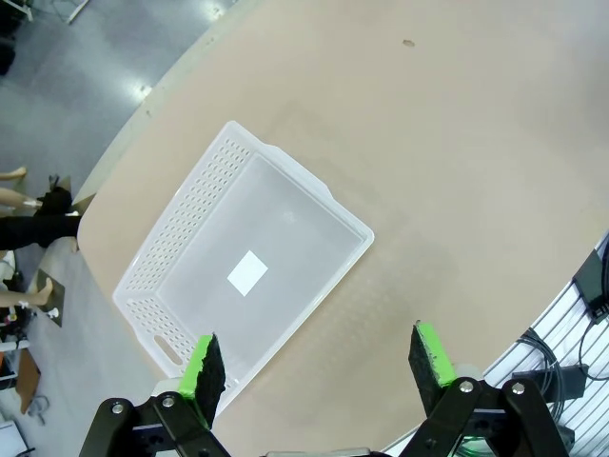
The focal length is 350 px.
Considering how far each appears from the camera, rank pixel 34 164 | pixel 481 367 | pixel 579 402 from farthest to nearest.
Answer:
pixel 34 164 > pixel 579 402 > pixel 481 367

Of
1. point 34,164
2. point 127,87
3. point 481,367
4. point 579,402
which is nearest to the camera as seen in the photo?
point 481,367

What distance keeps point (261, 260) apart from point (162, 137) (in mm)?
251

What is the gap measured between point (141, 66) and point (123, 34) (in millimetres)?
391

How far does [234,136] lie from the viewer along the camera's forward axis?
1.303 feet

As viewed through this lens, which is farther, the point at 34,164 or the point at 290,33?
the point at 34,164

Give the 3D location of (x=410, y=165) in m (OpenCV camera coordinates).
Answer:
(0.125, -0.080, 0.388)

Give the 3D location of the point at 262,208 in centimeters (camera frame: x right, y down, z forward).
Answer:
(-5.4, -3.3, 43.8)

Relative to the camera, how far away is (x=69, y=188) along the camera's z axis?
1.682 metres

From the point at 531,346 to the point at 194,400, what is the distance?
21.02 inches

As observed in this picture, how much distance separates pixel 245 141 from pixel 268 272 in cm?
16.8

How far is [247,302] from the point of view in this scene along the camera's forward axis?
17.14 inches

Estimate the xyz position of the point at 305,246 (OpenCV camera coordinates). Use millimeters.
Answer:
(2, 15, 418)

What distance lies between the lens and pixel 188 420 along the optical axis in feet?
0.277

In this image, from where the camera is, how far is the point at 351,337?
396 millimetres

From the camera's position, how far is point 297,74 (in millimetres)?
434

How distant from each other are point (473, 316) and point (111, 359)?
73.72 inches

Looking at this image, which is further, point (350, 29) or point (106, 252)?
point (106, 252)

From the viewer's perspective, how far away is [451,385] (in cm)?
8.9

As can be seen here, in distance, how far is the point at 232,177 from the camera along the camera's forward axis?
0.447m

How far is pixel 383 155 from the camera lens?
0.397 meters

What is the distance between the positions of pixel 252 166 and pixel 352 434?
1.229 ft

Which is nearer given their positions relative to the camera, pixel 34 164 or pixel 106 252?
pixel 106 252
